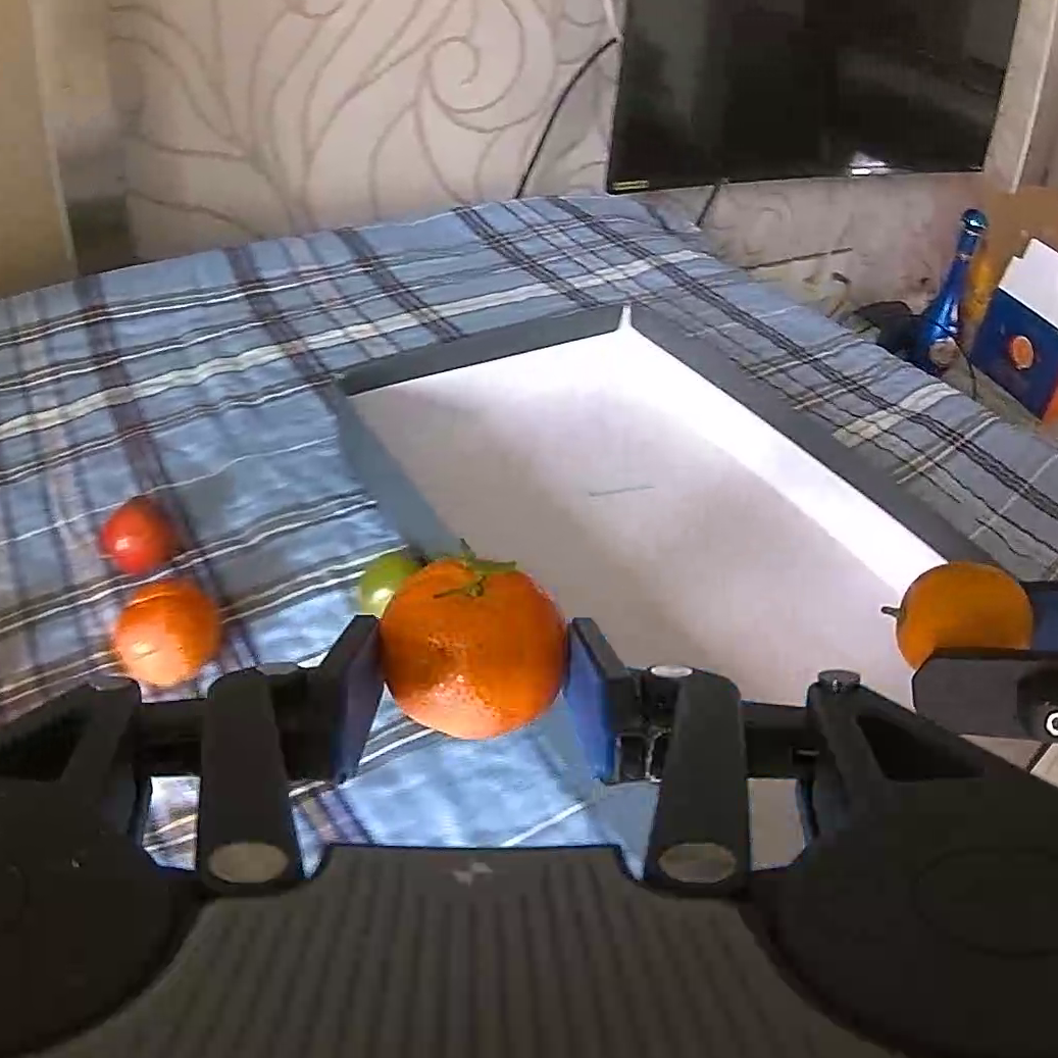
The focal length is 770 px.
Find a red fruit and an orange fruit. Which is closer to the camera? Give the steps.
Red fruit: at (139, 538), depth ≈ 28.2 cm
Orange fruit: at (473, 644), depth ≈ 13.5 cm
Compare the depths: 13.5 < 28.2
Answer: orange fruit
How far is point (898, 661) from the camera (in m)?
0.26
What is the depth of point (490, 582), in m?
0.14
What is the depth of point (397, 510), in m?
0.31
